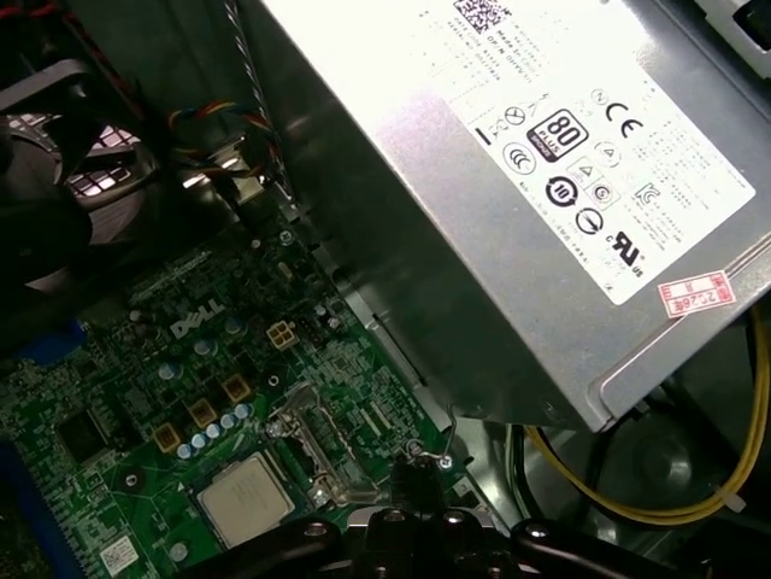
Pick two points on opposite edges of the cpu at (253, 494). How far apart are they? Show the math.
Real size ~ 3.2 cm
Edge pixels: (212, 521), (277, 480)
Size in the image = sqrt((277 - 212)**2 + (521 - 480)**2) = 77 px
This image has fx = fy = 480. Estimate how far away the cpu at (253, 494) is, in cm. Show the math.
Distance from the camera = focal length * real size / size in the image = 480 * 3.2 / 77 = 19.9 cm
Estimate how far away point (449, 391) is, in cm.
19.4
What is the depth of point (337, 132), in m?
0.114
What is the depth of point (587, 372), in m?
0.090
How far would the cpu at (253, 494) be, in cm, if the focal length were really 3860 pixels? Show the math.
Distance from the camera = focal length * real size / size in the image = 3860 * 3.2 / 77 = 160.4 cm
